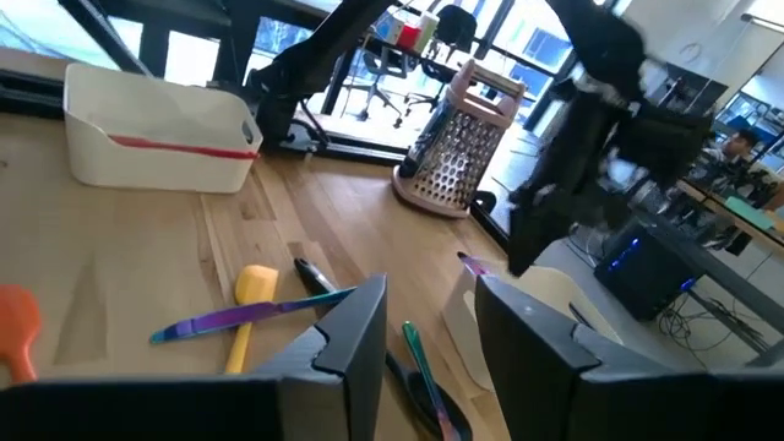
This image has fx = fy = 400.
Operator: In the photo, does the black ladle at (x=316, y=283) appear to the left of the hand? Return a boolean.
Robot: true
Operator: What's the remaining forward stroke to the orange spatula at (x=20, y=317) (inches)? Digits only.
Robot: 5.8
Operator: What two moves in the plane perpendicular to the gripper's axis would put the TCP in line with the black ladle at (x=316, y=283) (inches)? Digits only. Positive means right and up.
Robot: (-4.1, -6.5)
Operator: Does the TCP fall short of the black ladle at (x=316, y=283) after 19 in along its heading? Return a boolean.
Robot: false
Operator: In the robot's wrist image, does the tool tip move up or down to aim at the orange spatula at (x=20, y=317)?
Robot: down
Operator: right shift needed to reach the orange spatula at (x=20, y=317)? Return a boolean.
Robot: false
